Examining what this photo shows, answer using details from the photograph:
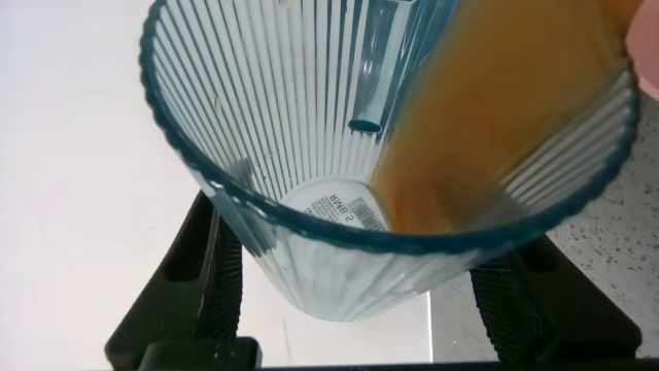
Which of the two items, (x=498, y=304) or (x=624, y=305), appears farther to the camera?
(x=624, y=305)

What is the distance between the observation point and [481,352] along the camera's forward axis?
385 mm

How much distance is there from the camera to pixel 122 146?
439 mm

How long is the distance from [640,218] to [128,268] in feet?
1.810

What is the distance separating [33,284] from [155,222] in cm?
18.3

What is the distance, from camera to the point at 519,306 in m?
0.078

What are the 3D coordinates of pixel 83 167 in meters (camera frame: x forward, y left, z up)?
(0.436, 0.316, 0.022)

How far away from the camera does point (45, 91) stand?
0.413 meters

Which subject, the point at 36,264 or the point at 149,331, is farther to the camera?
the point at 36,264

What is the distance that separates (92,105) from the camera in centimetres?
42.5

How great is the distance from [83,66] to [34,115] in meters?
0.088

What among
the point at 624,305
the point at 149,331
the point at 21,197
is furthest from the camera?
the point at 21,197

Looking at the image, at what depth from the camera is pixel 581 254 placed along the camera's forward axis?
0.237 m

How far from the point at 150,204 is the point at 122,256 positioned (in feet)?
0.285

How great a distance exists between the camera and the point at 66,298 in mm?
463

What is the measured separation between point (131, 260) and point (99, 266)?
4.3 cm

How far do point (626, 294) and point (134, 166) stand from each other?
0.516m

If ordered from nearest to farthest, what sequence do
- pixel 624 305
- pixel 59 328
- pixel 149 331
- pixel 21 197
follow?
pixel 149 331
pixel 624 305
pixel 21 197
pixel 59 328

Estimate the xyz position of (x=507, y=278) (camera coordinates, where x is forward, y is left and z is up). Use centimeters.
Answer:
(8.3, -4.6, -2.4)

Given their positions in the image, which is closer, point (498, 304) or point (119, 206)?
point (498, 304)

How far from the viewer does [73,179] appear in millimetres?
436

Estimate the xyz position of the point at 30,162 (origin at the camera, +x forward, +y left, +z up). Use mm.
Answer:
(422, 375, 28)

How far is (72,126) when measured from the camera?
425 mm
